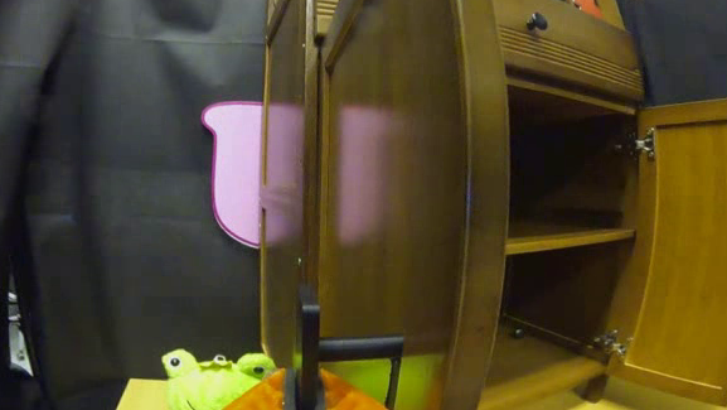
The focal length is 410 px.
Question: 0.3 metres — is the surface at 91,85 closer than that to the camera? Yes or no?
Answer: No

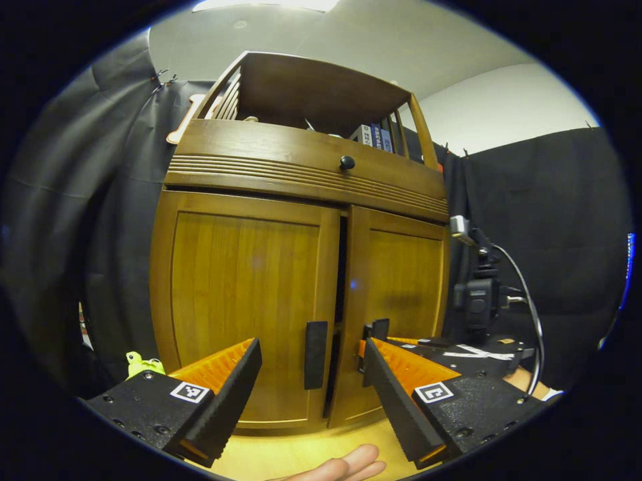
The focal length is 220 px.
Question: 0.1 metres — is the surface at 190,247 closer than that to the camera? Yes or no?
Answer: No

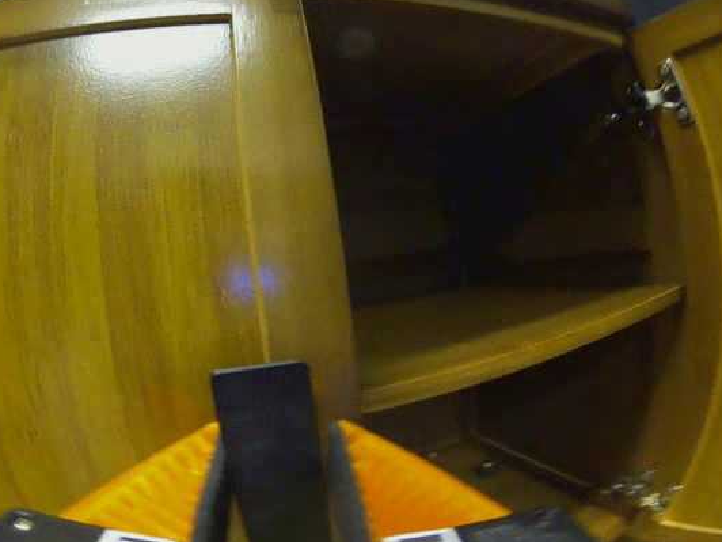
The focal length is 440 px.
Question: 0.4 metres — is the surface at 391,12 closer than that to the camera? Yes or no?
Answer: Yes

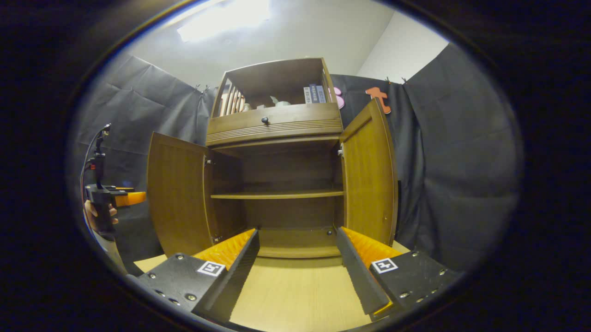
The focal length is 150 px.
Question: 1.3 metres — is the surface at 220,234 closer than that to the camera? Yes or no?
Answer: Yes

